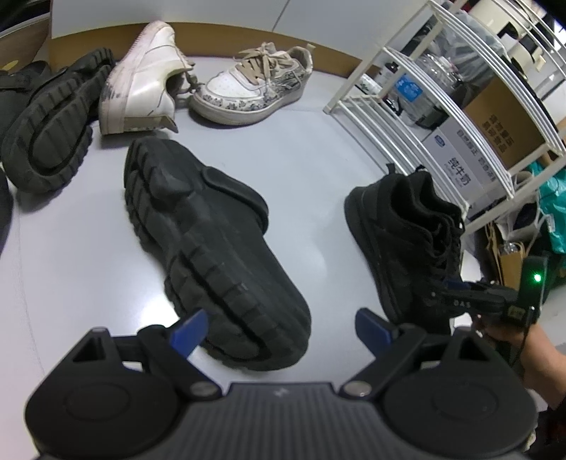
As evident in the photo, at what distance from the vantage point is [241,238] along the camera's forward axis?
0.207m

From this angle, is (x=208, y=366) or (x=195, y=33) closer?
(x=208, y=366)

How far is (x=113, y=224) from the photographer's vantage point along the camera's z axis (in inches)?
10.12

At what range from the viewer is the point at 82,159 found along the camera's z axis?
0.261 metres

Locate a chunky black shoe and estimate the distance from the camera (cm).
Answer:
[212,244], 18.6 cm

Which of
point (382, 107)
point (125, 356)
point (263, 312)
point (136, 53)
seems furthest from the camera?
point (382, 107)

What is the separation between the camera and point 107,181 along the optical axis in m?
0.272

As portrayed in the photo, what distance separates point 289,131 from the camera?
45.8 cm

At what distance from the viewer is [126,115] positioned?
25.7cm

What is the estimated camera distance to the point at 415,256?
0.333m

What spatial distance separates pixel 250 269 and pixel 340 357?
0.203 metres

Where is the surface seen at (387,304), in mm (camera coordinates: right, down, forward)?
(161, 83, 372)

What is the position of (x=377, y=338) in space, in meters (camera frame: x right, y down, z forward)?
(0.040, 0.037, 0.100)

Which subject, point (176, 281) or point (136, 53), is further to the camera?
point (136, 53)

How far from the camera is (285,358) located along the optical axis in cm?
19.0

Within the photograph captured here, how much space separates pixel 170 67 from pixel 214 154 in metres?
0.153

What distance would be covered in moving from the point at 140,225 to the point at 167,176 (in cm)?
8.1

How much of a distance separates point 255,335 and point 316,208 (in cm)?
25.6
